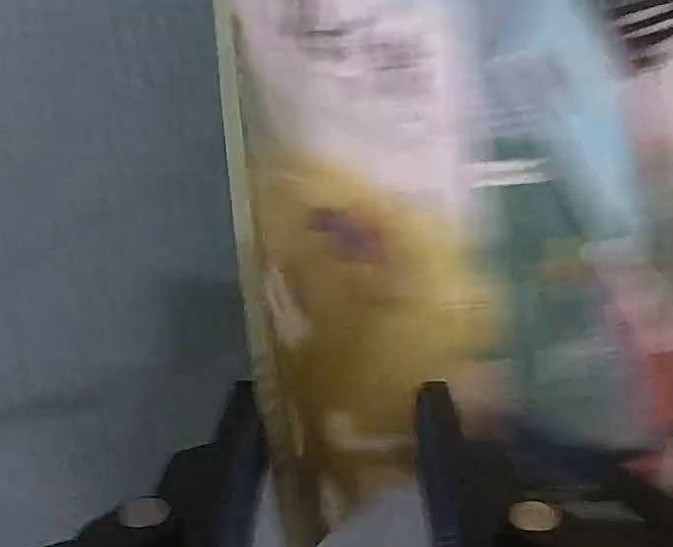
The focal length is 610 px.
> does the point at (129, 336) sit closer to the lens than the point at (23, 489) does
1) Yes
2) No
2)
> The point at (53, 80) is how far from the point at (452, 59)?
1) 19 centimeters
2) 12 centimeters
1)
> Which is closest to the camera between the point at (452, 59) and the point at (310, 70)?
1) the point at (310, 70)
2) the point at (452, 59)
1)
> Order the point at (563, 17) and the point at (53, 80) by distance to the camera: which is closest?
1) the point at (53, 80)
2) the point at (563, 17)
1)
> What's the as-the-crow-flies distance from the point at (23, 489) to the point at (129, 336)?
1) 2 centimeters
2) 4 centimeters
2)
